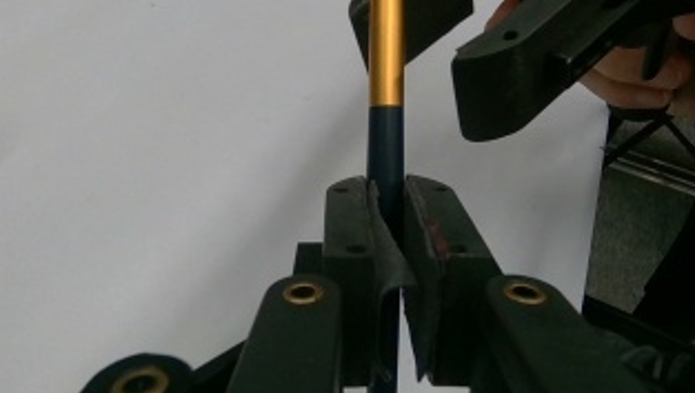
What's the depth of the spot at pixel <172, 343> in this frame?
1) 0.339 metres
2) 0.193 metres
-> 2
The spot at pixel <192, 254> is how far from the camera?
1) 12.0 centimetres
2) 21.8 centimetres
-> 2
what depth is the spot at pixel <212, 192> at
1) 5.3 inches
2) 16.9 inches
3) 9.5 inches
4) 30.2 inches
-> 3
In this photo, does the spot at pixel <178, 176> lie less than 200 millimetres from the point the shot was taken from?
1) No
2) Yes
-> 1
